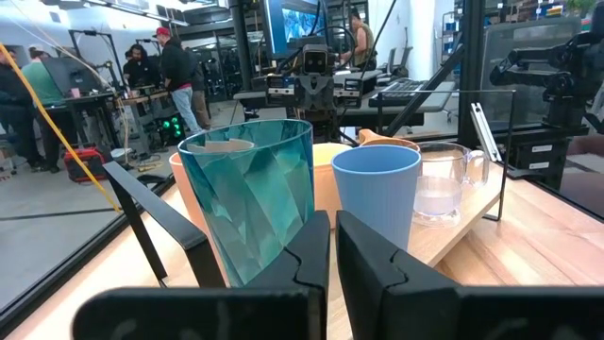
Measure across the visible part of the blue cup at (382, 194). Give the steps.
Real size ≈ 6.8 cm
Edge pixels: (337, 188), (413, 199)
Apparent size = √((413 − 337)² + (199 − 188)²) = 77 px
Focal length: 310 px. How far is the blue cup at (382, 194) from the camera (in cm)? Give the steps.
Depth = focal length × real size ÷ apparent size = 310 × 6.8 ÷ 77 = 27.4 cm
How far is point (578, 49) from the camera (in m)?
0.670
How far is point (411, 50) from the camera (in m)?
3.890
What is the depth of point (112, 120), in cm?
399.5
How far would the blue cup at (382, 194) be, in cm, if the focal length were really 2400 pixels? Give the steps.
Depth = focal length × real size ÷ apparent size = 2400 × 6.8 ÷ 77 = 211.9 cm
